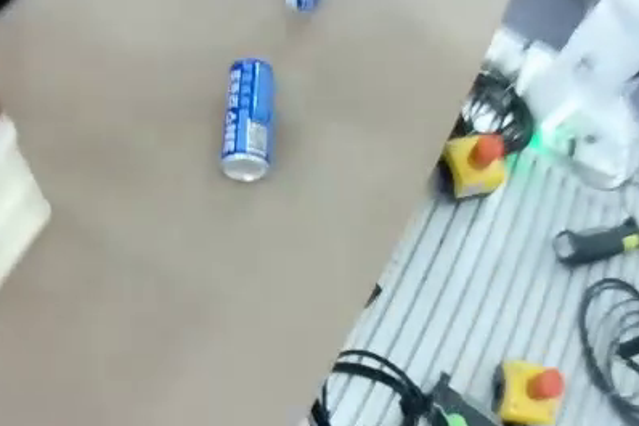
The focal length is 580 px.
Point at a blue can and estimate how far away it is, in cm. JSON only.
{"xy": [246, 155], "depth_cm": 58.7}
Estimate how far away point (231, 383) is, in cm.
57.1
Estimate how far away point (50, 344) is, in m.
0.57
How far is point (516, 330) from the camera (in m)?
0.75
